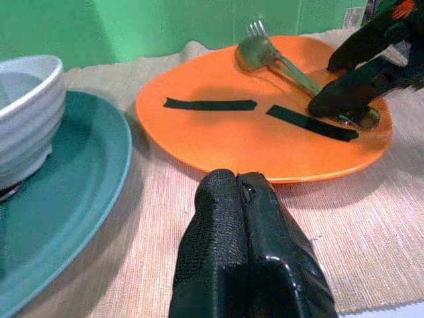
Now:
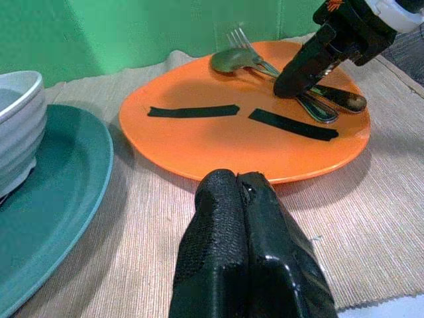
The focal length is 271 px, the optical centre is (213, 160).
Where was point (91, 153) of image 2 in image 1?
[108, 142]
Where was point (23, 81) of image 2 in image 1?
[44, 67]
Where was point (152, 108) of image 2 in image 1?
[168, 99]
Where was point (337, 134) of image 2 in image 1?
[357, 136]
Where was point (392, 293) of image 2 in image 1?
[410, 298]
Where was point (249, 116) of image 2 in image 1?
[267, 112]
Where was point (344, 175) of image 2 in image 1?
[362, 177]
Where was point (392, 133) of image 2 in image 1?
[413, 136]
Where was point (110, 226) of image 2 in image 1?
[126, 216]
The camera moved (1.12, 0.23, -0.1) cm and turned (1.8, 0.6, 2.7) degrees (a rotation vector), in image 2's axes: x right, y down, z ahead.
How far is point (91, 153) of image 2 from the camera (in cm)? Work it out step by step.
Same point in image 1: (108, 142)
Lens distortion: small
With the camera's turn undone = (108, 142) rotated by (-1.8, -0.6, -2.7) degrees = (104, 156)
Shift in x = 104 - 91 = 13 px
Pixels from centre = 104 - 213 = -109 px
Depth = (focal length * move right - pixels from centre * move ahead) / shift = (271 * 1.12 - (-109) * (-0.1)) / 13 = (303.52 - 10.9) / 13 = 292.62 / 13 = 22.5 cm
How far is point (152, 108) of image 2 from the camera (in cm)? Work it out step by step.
Same point in image 1: (168, 99)
Lens distortion: small
With the camera's turn undone = (168, 99) rotated by (-1.8, -0.6, -2.7) degrees = (163, 110)
Shift in x = 163 - 152 = 11 px
Pixels from centre = 163 - 213 = -50 px
Depth = (focal length * move right - pixels from centre * move ahead) / shift = (271 * 1.12 - (-50) * (-0.1)) / 11 = (303.52 - 5) / 11 = 298.52 / 11 = 27.1 cm
